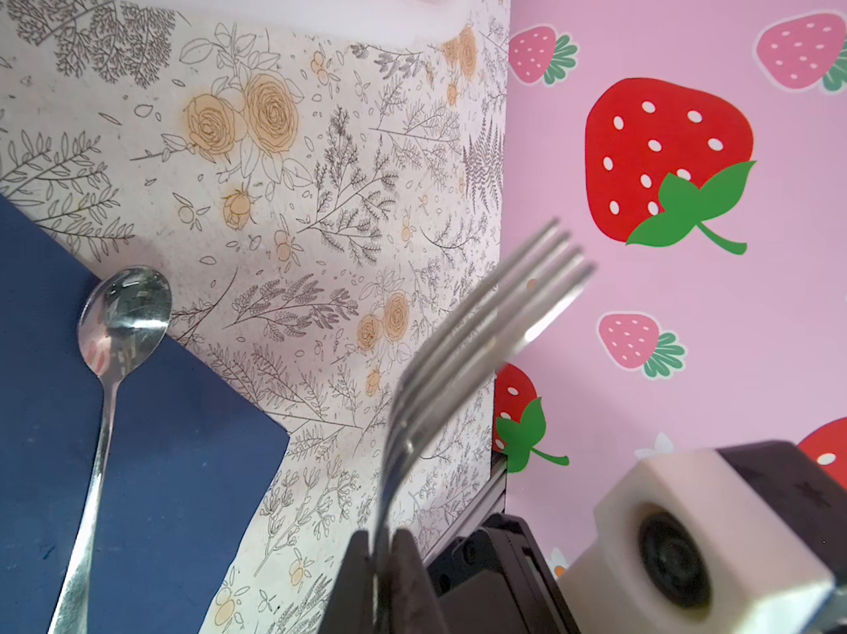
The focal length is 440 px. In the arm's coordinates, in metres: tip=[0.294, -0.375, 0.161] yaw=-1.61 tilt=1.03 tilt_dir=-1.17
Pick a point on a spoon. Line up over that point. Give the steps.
Spoon: at (115, 363)
Where the gripper would land: (65, 418)
Gap right in the image: about 0.018 m
Gap up in the image: about 0.018 m
Image right, in the arm's axes = (cos(yaw), sin(yaw)) = (cos(-1.61), sin(-1.61)) = (-0.039, -0.999)
Image up, in the arm's axes = (-sin(yaw), cos(yaw)) = (0.999, -0.039)
Move = gap right * image right + gap up * image up = 0.018 * (-0.039, -0.999) + 0.018 * (0.999, -0.039) = (0.017, -0.019) m
New position = tip + move = (0.294, -0.375) + (0.017, -0.019) = (0.311, -0.394) m
Distance to move = sqrt(0.017^2 + (-0.019)^2) = 0.025 m
Lined up already (within 0.02 m)? 0.025 >= 0.02, so no
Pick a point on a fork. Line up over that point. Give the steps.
Fork: at (461, 348)
Where the gripper would land: (65, 418)
Gap right in the image: about 0.003 m
Gap up in the image: about 0.042 m
Image right, in the arm's axes = (cos(yaw), sin(yaw)) = (cos(-1.61), sin(-1.61)) = (-0.039, -0.999)
Image up, in the arm's axes = (-sin(yaw), cos(yaw)) = (0.999, -0.039)
Move = gap right * image right + gap up * image up = 0.003 * (-0.039, -0.999) + 0.042 * (0.999, -0.039) = (0.042, -0.005) m
New position = tip + move = (0.294, -0.375) + (0.042, -0.005) = (0.336, -0.380) m
Distance to move = sqrt(0.042^2 + (-0.005)^2) = 0.042 m
Lined up already (within 0.02 m)? 0.042 >= 0.02, so no
